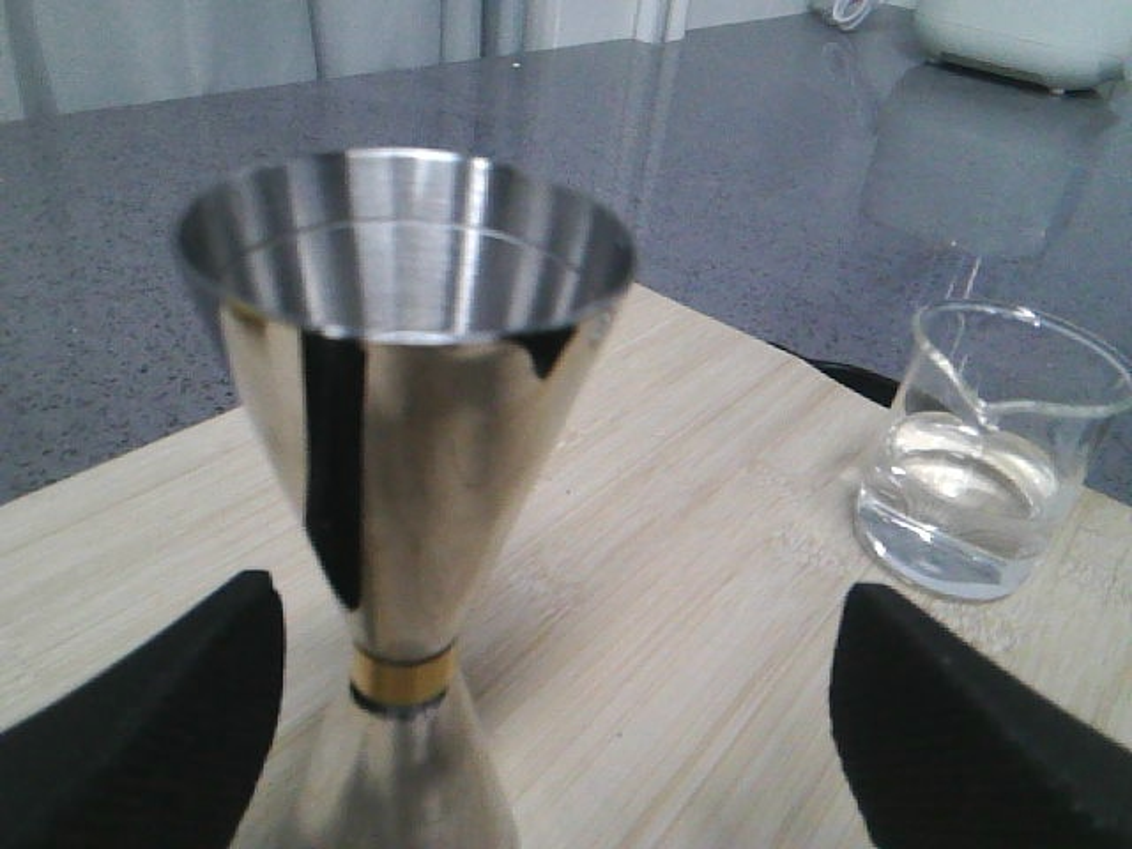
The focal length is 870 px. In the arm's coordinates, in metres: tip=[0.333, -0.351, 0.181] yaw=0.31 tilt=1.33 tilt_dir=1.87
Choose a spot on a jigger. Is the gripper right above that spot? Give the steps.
Jigger: pixel (414, 301)
Going straight down, the gripper lands at: (563, 637)
Error right in the picture ≈ -0.023 m
Error up in the picture ≈ 0.024 m
Picture right, in the arm's axes = (cos(yaw), sin(yaw)) = (cos(0.31), sin(0.31)) = (0.952, 0.305)
Picture up, in the arm's axes = (-sin(yaw), cos(yaw)) = (-0.305, 0.952)
Move = error right × picture right + error up × picture up = -0.023 × (0.952, 0.305) + 0.024 × (-0.305, 0.952) = (-0.029, 0.016) m
New position = tip + move = (0.333, -0.351) + (-0.029, 0.016) = (0.304, -0.335) m
Distance to move = √((-0.029)² + 0.016²) = 0.033 m
Lined up (within 0.02 m)? 0.033 ≥ 0.02, so no
